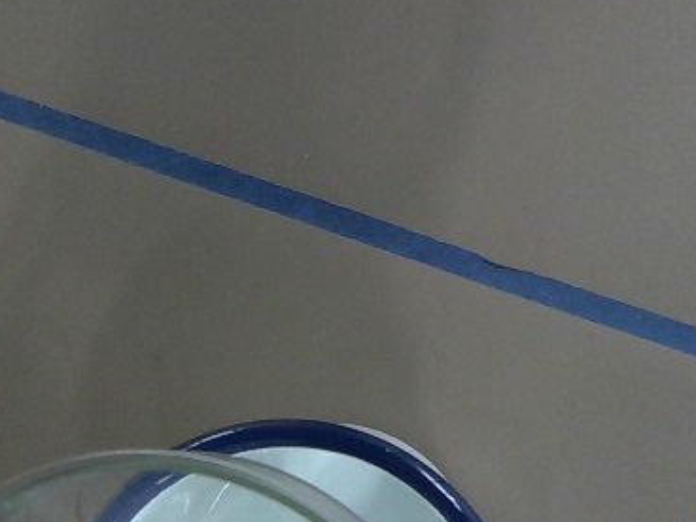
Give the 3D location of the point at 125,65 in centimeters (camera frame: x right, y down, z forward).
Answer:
(-8.0, -7.0, 32.5)

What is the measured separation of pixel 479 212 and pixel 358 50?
0.239 ft

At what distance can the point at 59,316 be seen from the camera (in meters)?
0.32

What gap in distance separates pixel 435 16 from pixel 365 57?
29mm

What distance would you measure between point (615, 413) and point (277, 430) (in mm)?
136

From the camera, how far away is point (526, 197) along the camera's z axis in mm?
305

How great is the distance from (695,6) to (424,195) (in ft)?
0.38

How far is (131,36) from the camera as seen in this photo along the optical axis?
0.33 metres

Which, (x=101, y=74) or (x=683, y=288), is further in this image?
(x=101, y=74)

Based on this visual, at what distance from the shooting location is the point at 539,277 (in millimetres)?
301

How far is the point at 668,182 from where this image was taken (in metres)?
0.30

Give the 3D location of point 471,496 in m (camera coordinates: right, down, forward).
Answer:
(0.042, 0.080, 0.295)

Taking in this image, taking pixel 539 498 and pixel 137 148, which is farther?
pixel 137 148

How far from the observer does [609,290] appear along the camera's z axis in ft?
0.98

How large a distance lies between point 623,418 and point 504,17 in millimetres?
147

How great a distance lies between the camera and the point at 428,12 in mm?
316

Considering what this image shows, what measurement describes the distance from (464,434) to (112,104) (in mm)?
171

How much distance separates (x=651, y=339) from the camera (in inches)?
11.61

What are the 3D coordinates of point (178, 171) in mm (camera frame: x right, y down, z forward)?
(-60, -32, 318)

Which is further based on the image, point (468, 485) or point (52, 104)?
point (52, 104)

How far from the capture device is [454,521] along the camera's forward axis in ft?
0.66
